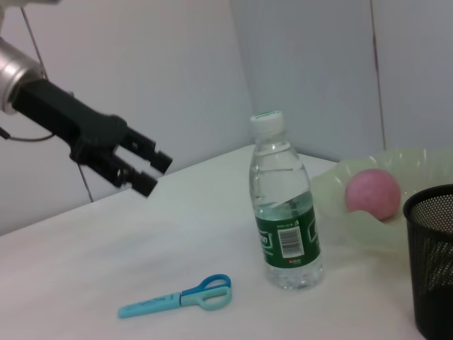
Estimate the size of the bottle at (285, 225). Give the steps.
Physical size ≈ 18.0 cm
Opposite edges: (267, 112), (296, 288)
Size in pixels = √((296 − 267)² + (288 − 112)²) = 178 px
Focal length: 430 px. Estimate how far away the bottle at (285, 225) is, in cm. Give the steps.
Distance = focal length × physical size ÷ size in pixels = 430 × 18.0 ÷ 178 = 43.5 cm
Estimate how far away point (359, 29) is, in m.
0.61
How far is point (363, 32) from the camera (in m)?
0.60
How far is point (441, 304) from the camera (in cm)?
31.3
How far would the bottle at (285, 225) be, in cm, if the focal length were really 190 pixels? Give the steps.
Distance = focal length × physical size ÷ size in pixels = 190 × 18.0 ÷ 178 = 19.2 cm
